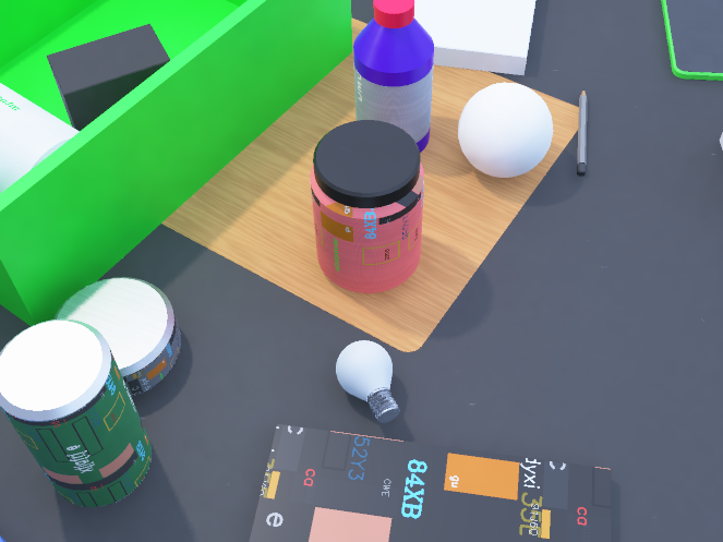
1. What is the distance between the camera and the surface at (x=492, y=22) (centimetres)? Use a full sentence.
Measured from the camera, the surface at (x=492, y=22) is 84.4 cm away.
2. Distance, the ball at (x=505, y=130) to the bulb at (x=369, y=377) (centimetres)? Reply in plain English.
Straight-line distance, the ball at (x=505, y=130) to the bulb at (x=369, y=377): 22.3 cm.
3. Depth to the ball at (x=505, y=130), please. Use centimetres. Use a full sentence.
Relative to the camera, the ball at (x=505, y=130) sits at a depth of 70.1 cm.
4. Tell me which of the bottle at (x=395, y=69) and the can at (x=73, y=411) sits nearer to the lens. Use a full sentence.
For the bottle at (x=395, y=69) versus the can at (x=73, y=411), closer to the camera is the can.
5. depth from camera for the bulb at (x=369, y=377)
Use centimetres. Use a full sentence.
The camera depth at the bulb at (x=369, y=377) is 60.9 cm.
